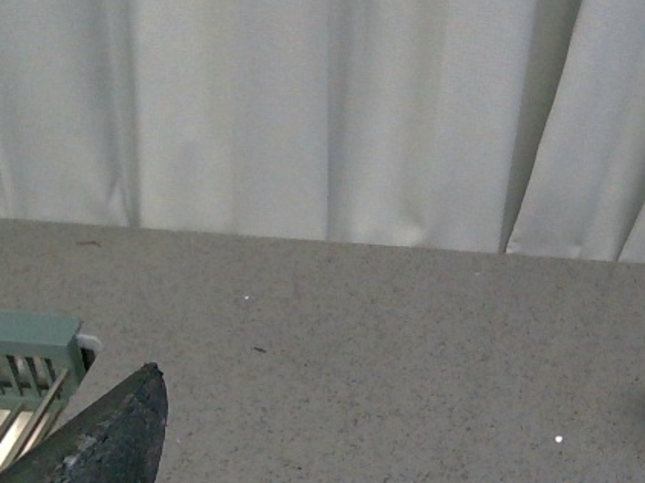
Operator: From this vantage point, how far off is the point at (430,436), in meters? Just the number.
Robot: 0.436
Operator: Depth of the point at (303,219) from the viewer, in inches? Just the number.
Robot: 26.1
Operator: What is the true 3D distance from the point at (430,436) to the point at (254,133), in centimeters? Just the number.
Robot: 34.1
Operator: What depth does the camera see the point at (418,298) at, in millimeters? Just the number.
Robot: 585
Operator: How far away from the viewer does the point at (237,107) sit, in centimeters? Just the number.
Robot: 60.5
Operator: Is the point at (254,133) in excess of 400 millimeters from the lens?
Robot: Yes
